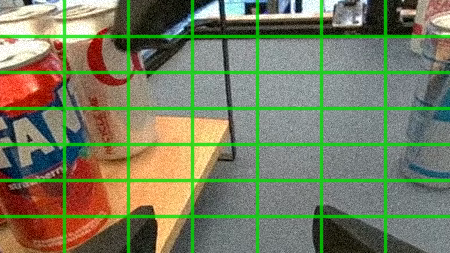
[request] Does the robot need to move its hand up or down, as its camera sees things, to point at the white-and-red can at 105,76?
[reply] up
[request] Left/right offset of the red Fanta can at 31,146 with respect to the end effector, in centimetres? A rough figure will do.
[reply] 10 to the left
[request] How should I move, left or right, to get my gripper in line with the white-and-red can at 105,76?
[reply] left
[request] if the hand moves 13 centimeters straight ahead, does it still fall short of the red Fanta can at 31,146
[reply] No.
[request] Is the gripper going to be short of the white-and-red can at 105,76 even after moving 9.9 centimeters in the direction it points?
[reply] Yes.
